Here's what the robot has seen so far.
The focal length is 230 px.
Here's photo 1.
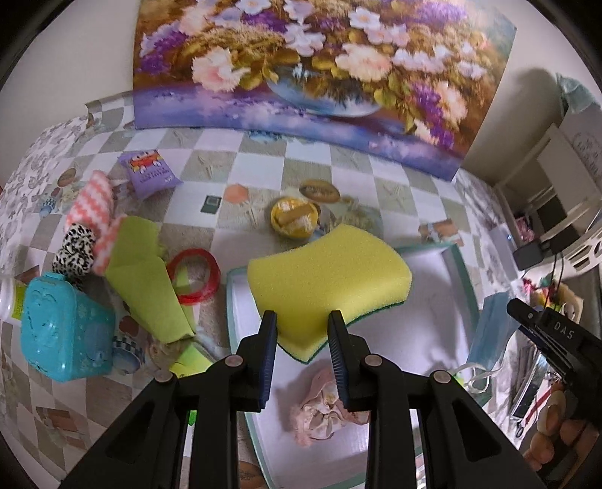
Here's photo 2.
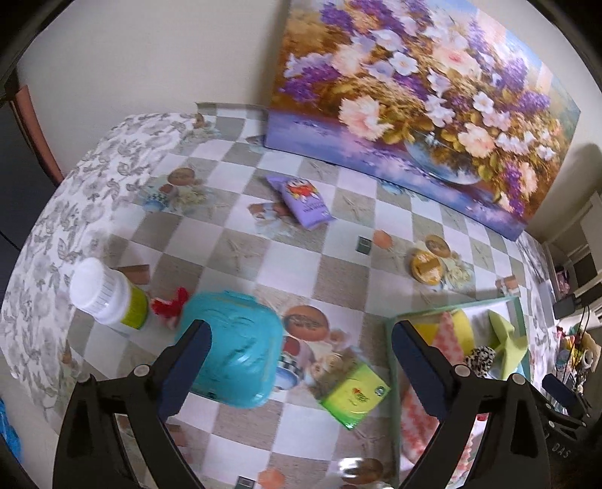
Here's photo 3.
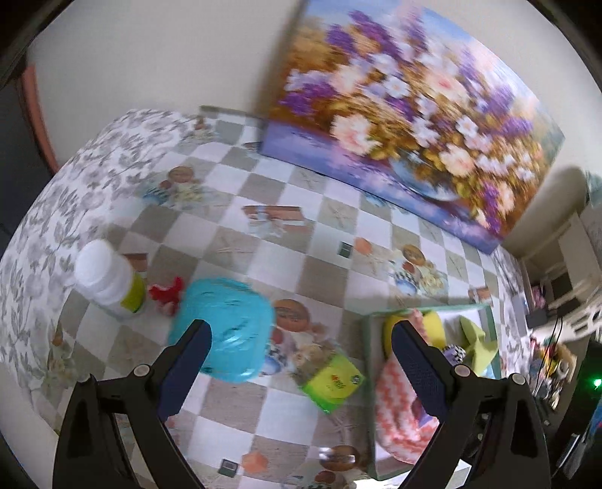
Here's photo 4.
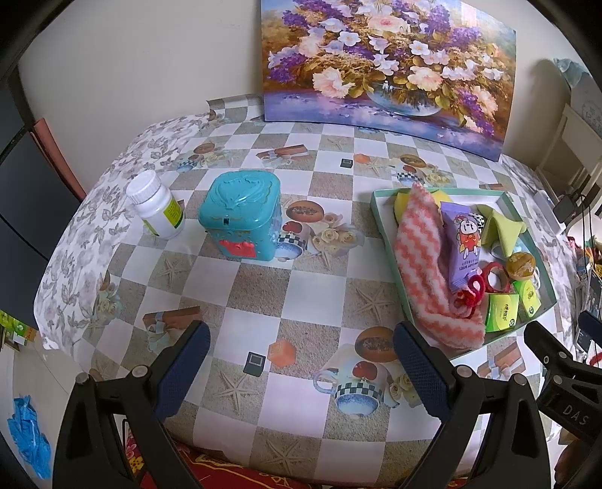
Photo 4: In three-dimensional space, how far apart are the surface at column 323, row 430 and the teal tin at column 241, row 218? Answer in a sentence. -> The 3D distance between the surface at column 323, row 430 and the teal tin at column 241, row 218 comes to 227 millimeters.
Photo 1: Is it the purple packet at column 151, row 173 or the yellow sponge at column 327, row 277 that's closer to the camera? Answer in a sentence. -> Depth-wise, of the purple packet at column 151, row 173 and the yellow sponge at column 327, row 277, the nearer is the yellow sponge.
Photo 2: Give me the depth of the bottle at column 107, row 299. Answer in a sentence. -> The bottle at column 107, row 299 sits 148 millimeters from the camera.
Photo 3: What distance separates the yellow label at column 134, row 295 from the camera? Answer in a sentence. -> The range from the camera to the yellow label at column 134, row 295 is 203 millimeters.
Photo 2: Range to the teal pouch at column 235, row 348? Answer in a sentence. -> Along the camera's viewing axis, the teal pouch at column 235, row 348 is 149 millimeters out.
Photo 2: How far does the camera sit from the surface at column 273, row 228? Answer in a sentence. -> The distance from the camera to the surface at column 273, row 228 is 300 millimeters.
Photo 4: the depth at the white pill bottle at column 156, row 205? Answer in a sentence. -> In camera coordinates, the white pill bottle at column 156, row 205 has a depth of 258 millimeters.
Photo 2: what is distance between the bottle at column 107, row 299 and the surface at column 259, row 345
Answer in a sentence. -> The distance separating the bottle at column 107, row 299 and the surface at column 259, row 345 is roughly 142 millimeters.
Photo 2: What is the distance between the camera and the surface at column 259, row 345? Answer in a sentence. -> Measured from the camera, the surface at column 259, row 345 is 153 millimeters away.
